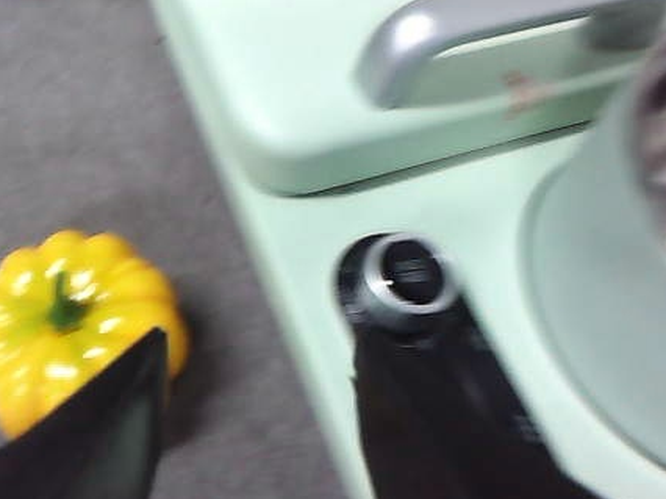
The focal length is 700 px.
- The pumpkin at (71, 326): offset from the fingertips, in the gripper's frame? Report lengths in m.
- The gripper should go 0.068 metres left, 0.069 metres down and 0.115 metres forward.
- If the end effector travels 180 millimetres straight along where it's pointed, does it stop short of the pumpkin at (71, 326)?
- nope
